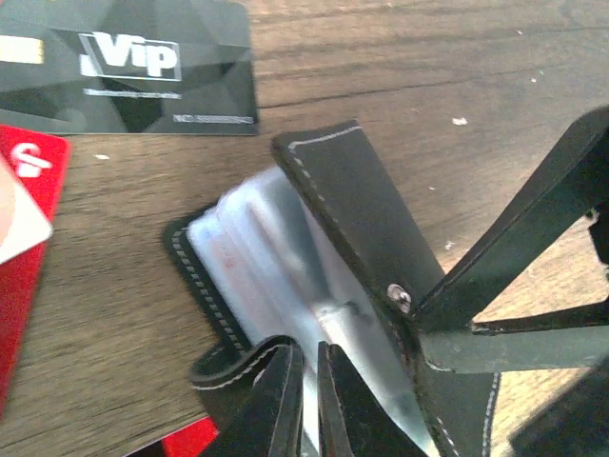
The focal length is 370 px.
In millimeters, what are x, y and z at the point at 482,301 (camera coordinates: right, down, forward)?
(42, 17, 89)

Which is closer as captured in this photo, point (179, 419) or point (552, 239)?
point (552, 239)

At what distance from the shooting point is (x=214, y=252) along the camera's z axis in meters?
0.123

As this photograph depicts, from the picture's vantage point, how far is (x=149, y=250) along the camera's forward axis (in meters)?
0.122

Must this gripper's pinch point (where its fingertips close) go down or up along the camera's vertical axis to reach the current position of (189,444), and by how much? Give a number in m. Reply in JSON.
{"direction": "down", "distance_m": 0.033}

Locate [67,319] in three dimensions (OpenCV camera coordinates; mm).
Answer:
(-73, 26, 111)

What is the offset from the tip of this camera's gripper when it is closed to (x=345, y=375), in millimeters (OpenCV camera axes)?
(7, -6, -22)

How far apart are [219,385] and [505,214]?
8.3 cm

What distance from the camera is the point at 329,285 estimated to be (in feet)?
0.334

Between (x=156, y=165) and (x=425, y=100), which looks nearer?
(x=156, y=165)

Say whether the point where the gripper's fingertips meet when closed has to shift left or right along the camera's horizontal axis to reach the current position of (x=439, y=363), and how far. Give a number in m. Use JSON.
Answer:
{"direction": "right", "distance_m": 0.032}

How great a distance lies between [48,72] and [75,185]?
38 mm

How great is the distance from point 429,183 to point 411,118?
3.0 cm

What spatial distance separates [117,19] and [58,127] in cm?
4.4

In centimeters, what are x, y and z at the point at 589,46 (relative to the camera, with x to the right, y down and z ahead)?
(16.8, -11.1, 22.0)

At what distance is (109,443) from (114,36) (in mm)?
132

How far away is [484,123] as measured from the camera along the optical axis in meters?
0.182

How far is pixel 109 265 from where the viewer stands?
4.62 inches

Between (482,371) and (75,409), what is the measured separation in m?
0.115

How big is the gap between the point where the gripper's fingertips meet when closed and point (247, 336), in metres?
0.037

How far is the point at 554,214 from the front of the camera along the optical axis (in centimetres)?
8.5

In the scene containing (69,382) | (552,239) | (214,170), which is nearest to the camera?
(552,239)

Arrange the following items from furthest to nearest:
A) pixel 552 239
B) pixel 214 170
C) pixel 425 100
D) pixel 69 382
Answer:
pixel 425 100
pixel 214 170
pixel 69 382
pixel 552 239

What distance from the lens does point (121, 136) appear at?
0.406 ft

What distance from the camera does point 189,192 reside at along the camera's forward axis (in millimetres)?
129

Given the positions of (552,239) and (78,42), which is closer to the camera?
(552,239)

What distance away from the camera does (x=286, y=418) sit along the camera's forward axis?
0.062 m
